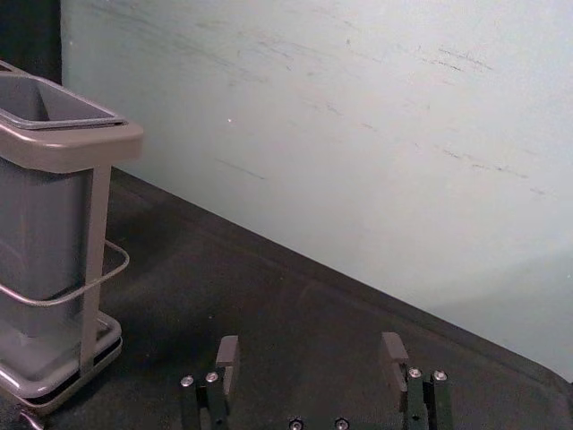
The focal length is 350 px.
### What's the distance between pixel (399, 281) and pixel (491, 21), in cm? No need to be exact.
around 48 centimetres

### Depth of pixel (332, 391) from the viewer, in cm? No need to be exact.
around 28 centimetres

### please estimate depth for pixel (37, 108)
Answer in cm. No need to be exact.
around 18 centimetres

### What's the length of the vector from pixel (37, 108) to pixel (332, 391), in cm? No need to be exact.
around 28 centimetres

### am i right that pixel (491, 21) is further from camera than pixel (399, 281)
no

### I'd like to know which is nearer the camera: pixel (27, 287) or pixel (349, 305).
pixel (27, 287)

